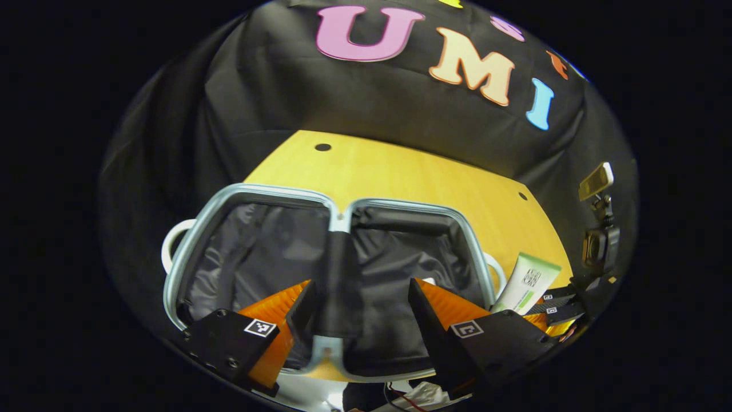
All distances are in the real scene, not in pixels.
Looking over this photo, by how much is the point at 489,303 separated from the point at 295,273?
27.3 cm

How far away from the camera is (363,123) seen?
0.551 m

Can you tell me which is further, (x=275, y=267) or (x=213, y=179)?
(x=213, y=179)

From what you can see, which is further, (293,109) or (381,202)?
(293,109)

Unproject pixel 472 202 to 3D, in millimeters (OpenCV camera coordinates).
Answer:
(308, -27, 468)

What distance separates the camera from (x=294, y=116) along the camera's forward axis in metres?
0.528

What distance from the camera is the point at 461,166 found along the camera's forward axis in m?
0.620

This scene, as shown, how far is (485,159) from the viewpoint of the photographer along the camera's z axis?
0.617m

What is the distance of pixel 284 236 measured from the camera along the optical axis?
0.832 feet

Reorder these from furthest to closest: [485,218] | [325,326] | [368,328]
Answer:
[485,218], [368,328], [325,326]

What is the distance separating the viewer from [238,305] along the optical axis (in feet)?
0.530

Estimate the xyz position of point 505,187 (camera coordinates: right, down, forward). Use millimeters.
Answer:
(581, -110, 597)

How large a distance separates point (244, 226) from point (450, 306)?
29.7 centimetres

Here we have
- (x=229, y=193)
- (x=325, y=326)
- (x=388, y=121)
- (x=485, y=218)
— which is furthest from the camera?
(x=388, y=121)

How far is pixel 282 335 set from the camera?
65 mm

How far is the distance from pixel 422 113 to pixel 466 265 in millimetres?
521

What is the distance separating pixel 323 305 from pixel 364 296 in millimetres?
79

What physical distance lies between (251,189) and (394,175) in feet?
1.162

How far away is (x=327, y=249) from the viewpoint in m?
0.226

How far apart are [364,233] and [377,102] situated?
0.463m

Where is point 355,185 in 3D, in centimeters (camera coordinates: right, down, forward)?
(-2.3, -6.8, 42.6)

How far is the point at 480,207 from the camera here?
46.1 centimetres

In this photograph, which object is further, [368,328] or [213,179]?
[213,179]
